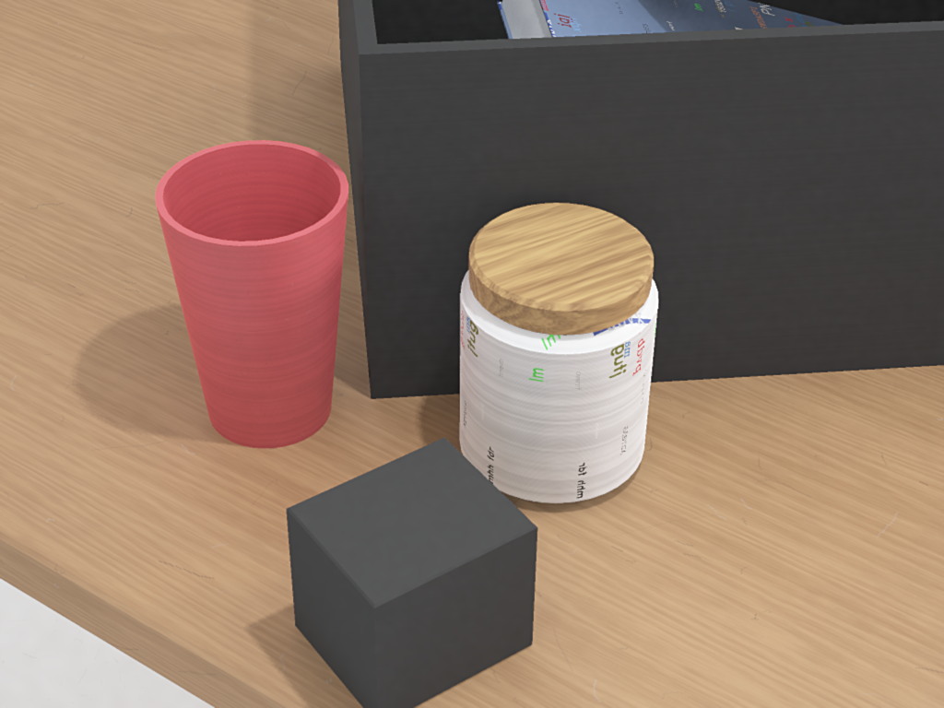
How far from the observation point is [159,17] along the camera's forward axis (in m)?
1.036

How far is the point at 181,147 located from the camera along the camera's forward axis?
922 mm

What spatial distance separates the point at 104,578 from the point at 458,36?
43.0 centimetres

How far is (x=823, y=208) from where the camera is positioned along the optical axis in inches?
28.43

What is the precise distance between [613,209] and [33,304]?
0.934ft

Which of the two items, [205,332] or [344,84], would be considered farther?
[344,84]

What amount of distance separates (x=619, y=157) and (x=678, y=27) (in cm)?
17.8

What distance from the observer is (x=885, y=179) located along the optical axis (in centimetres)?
71.6

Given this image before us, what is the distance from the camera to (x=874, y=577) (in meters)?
0.679

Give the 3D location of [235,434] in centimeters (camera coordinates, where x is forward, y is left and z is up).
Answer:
(73.3, 10.0, -3.4)

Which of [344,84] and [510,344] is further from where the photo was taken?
[344,84]

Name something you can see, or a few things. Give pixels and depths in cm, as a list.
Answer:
- box [412,576]: 59.0 cm
- jar [557,351]: 65.4 cm

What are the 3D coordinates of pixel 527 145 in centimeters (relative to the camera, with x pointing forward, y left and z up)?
(68.8, -2.2, 8.3)

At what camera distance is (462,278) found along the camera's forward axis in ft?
2.379

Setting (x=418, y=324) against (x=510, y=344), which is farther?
(x=418, y=324)

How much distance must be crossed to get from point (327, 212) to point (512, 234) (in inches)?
3.25

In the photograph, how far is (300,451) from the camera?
0.734 m

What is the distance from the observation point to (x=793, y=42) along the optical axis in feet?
2.202
